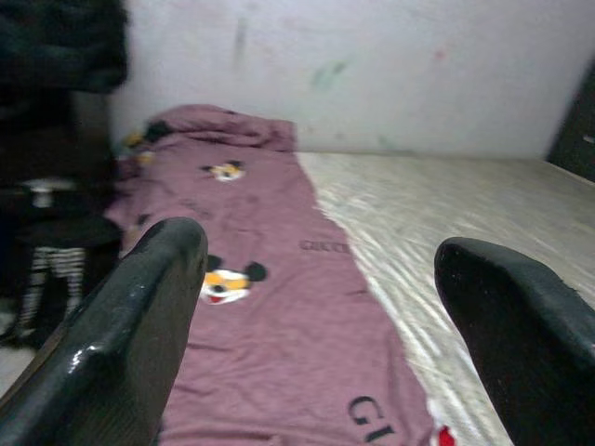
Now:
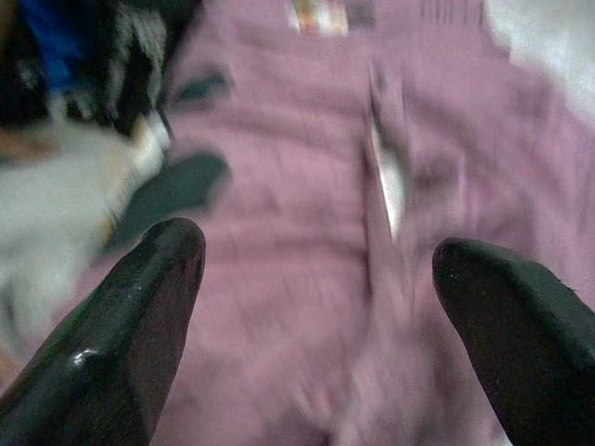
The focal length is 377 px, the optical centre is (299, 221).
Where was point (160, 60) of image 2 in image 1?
[77, 277]
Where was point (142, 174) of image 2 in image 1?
out of view
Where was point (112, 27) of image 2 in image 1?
[29, 254]
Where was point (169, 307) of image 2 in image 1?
on the gripper
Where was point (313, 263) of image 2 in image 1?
out of view
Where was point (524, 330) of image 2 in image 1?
on the gripper
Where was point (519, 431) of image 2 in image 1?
on the gripper
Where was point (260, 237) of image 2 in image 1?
out of view
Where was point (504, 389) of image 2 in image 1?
on the gripper
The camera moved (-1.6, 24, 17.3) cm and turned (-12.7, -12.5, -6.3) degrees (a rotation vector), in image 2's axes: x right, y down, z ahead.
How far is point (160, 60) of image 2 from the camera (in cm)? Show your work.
Match in image 1: (77, 277)
Lens distortion: small
Without the rotation = (77, 277) rotated by (12.7, 12.5, 6.3) degrees = (177, 173)
Disparity in y = 173 - 60 = 113 px
Pixels from centre = 173 - 221 = -48 px
Depth = (focal length · move down - pixels from centre · move ahead) / disparity = (377 · 24 - (-48) · 17.3) / 113 = (9048 - (-830.4)) / 113 = 9878.4 / 113 = 87.4 cm
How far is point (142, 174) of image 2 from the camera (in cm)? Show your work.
Match in image 1: out of view, so can't triangulate
Estimated depth ≈ 24.0 cm
